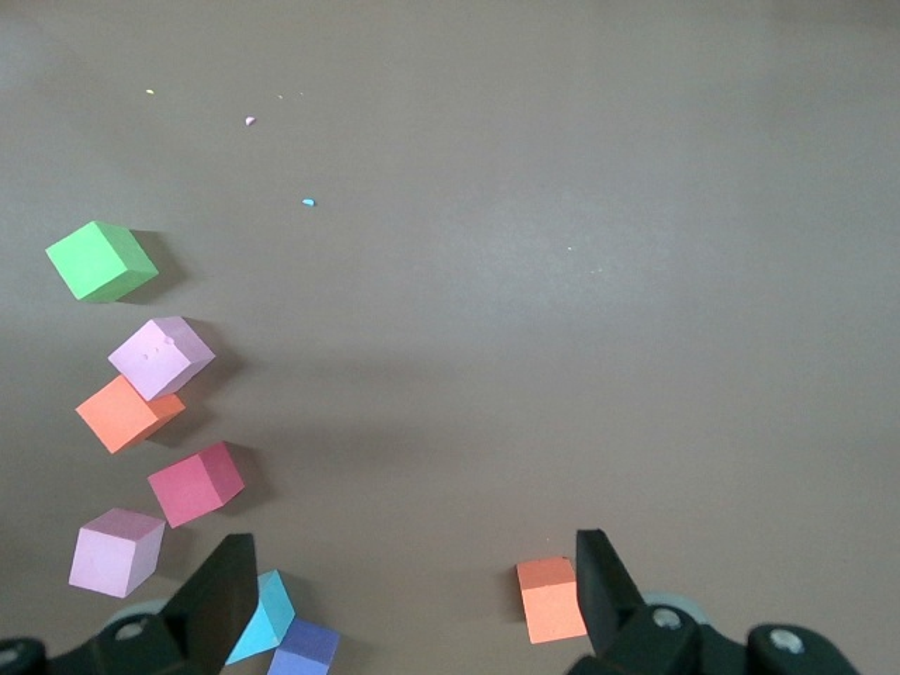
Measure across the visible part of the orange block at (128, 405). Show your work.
Physical size ≈ 6.4 cm
Edge pixels: (111, 383), (149, 433)
Size in pixels = sqrt((149 - 111)^2 + (433 - 383)^2) = 63 px
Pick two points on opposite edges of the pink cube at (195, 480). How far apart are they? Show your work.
Physical size ≈ 6.1 cm
Edge pixels: (185, 458), (210, 511)
Size in pixels = sqrt((210 - 185)^2 + (511 - 458)^2) = 59 px
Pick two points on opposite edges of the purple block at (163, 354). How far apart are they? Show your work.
Physical size ≈ 7.9 cm
Edge pixels: (131, 383), (191, 331)
Size in pixels = sqrt((191 - 131)^2 + (383 - 331)^2) = 79 px
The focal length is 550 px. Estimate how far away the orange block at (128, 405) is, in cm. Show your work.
Depth = focal length * physical size / size in pixels = 550 * 6.4 / 63 = 55.9 cm
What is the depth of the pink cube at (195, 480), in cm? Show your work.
Depth = focal length * physical size / size in pixels = 550 * 6.1 / 59 = 56.9 cm
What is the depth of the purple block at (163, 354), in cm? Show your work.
Depth = focal length * physical size / size in pixels = 550 * 7.9 / 79 = 55.0 cm
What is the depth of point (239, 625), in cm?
13.6
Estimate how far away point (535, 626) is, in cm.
56.2
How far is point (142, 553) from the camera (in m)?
0.58
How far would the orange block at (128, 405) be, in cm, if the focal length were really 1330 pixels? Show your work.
Depth = focal length * physical size / size in pixels = 1330 * 6.4 / 63 = 135.1 cm
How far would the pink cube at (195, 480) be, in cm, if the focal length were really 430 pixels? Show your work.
Depth = focal length * physical size / size in pixels = 430 * 6.1 / 59 = 44.5 cm
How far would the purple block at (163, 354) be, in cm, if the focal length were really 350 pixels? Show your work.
Depth = focal length * physical size / size in pixels = 350 * 7.9 / 79 = 35.0 cm
